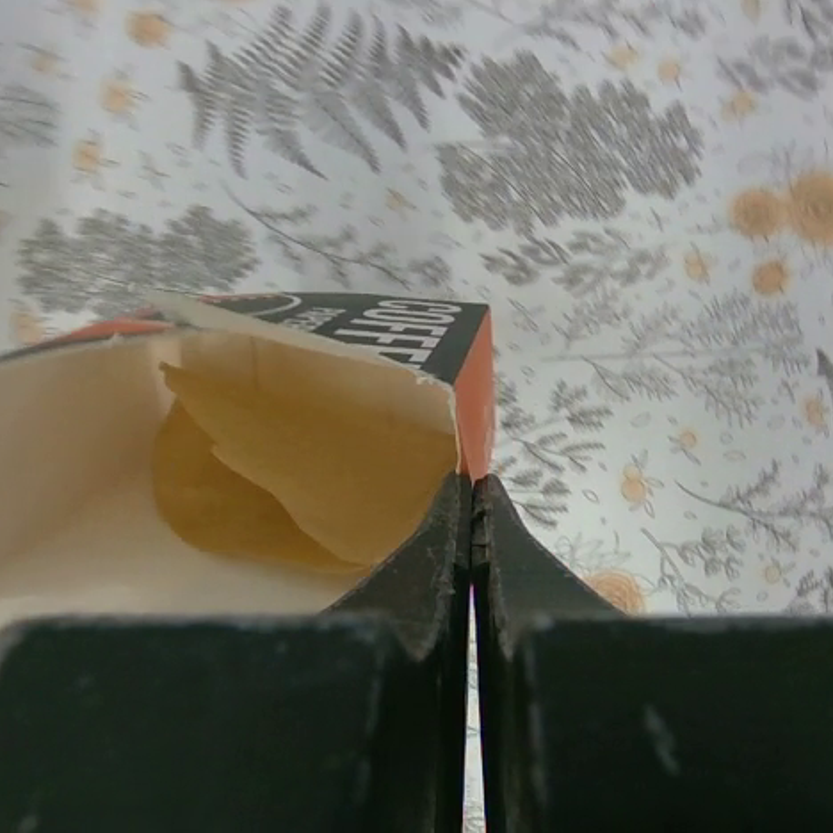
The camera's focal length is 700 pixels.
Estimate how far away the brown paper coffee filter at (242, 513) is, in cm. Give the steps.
Real size ≈ 2.0 cm
Opposite edges: (209, 550), (264, 489)
Size in the image = √((264 - 209)² + (550 - 489)²) = 82 px
Depth = focal length × real size / size in the image = 700 × 2.0 / 82 = 17.1 cm
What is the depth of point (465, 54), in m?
0.393
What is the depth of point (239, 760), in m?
0.030
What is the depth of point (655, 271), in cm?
39.7
